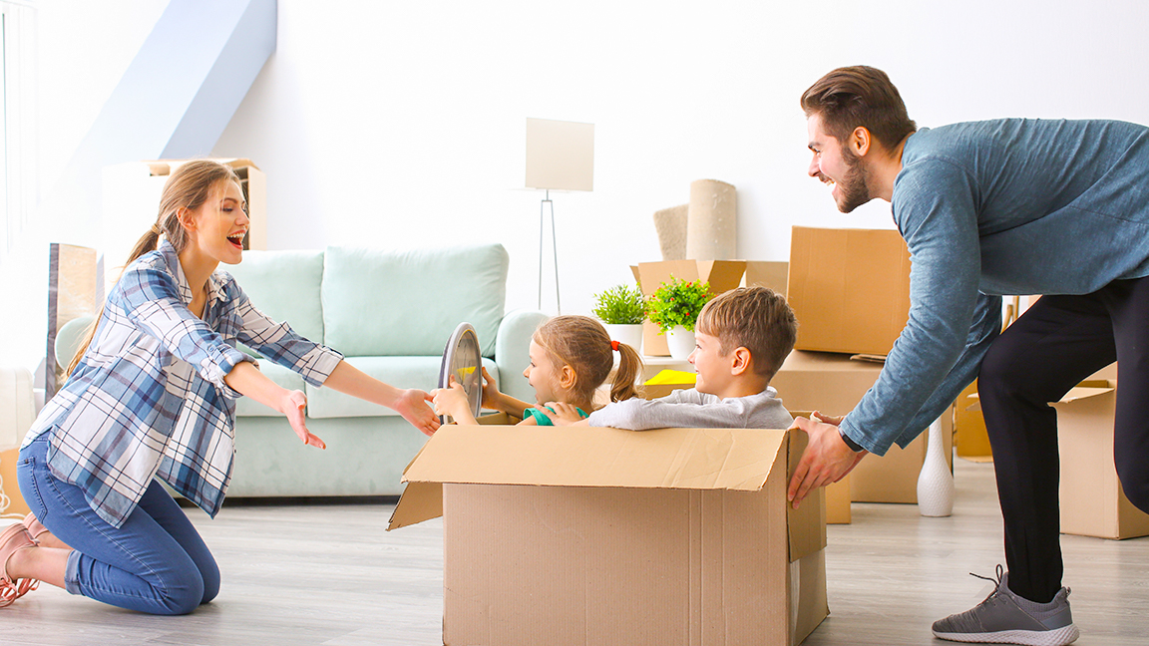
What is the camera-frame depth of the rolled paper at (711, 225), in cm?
434.8
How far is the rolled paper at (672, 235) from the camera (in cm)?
448.8
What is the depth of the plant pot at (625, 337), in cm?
332.8
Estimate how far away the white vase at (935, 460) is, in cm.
247.7
